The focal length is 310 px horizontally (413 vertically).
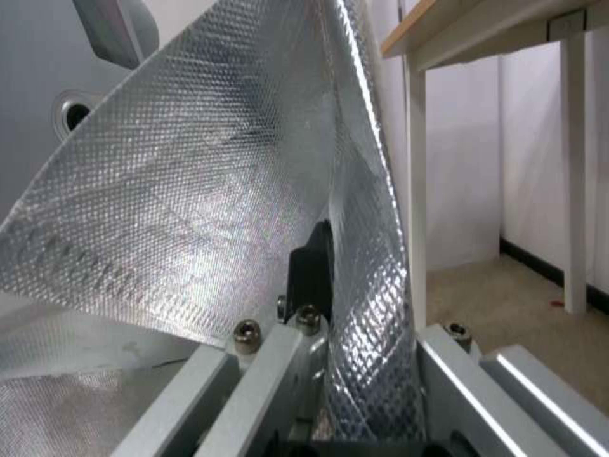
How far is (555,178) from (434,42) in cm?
77.0

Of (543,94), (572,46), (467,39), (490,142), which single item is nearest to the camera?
(467,39)

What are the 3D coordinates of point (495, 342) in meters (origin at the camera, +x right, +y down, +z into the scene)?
(0.594, 0.263, 0.961)

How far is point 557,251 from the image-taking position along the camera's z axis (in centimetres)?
113.9

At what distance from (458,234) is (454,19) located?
0.993 m

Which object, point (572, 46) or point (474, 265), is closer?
point (572, 46)

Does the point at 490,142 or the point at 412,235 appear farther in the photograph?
the point at 490,142

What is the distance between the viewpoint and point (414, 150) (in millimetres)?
907

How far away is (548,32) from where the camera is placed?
2.699 ft

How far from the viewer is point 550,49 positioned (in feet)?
3.388

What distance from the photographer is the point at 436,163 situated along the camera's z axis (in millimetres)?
1345

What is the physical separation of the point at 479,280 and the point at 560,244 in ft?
0.953

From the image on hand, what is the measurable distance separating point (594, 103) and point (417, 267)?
0.643 meters

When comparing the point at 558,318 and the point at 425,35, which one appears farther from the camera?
the point at 558,318

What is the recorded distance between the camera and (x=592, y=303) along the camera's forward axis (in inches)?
39.61

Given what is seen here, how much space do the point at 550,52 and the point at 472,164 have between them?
1.339 ft

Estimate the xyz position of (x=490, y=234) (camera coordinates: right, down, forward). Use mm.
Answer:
(858, 13, 1427)

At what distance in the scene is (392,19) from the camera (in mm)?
1220

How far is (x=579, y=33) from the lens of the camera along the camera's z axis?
798mm

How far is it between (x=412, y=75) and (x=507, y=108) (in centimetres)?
71.1

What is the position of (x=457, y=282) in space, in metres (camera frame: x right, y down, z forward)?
(0.647, 0.167, 1.314)

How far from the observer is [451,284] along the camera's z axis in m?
1.313

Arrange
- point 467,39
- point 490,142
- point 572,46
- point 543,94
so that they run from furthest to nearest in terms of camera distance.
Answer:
point 490,142 → point 543,94 → point 572,46 → point 467,39
